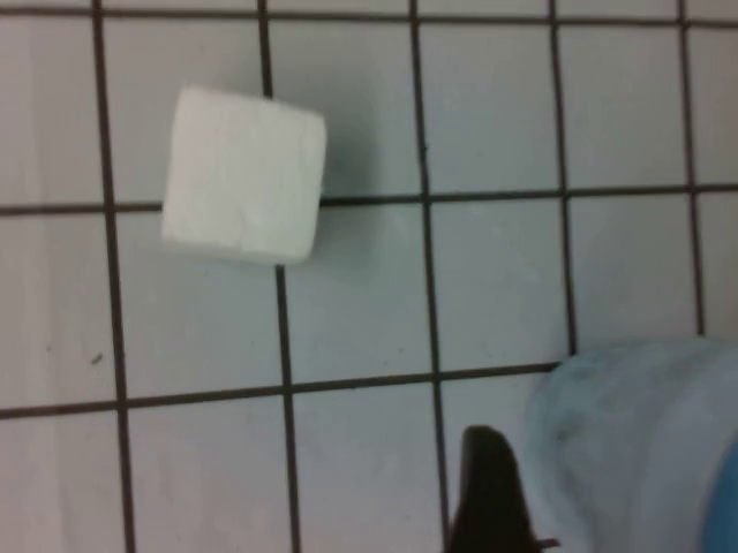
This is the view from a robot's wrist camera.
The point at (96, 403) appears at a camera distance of 29.7 cm.
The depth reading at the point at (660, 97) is 34.2 cm.
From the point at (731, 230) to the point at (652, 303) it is 5.7 cm.
